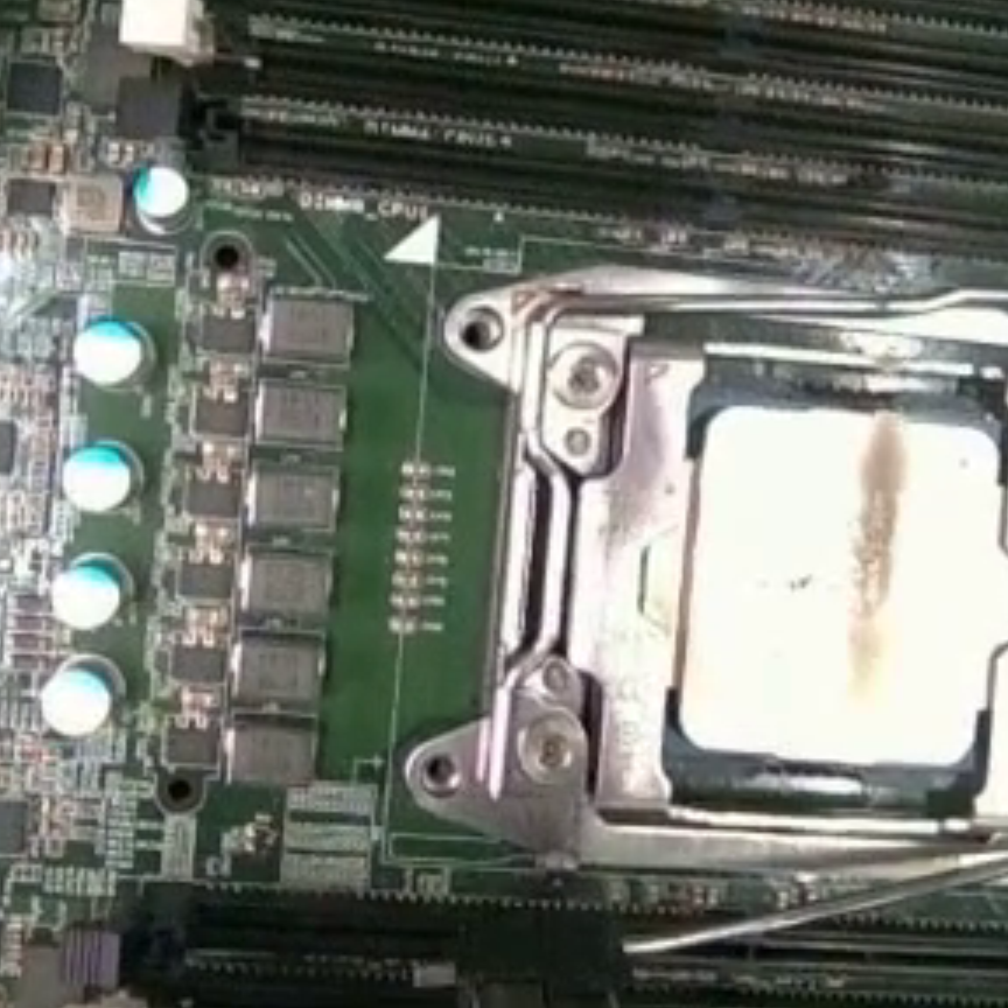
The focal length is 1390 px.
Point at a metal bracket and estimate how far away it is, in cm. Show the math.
Pixel: (561, 474)
Edges: (785, 873), (828, 293)
Size in pixels = √((828 − 785)² + (873 − 293)²) = 582 px
Actual size ≈ 7.5 cm
Distance from the camera = focal length × actual size ÷ size in pixels = 1390 × 7.5 ÷ 582 = 17.9 cm
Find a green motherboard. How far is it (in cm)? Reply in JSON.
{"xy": [390, 754], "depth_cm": 17.6}
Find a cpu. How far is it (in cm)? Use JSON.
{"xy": [848, 593], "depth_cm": 17.4}
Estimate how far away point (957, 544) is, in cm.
17.6
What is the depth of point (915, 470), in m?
0.17
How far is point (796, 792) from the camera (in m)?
0.18
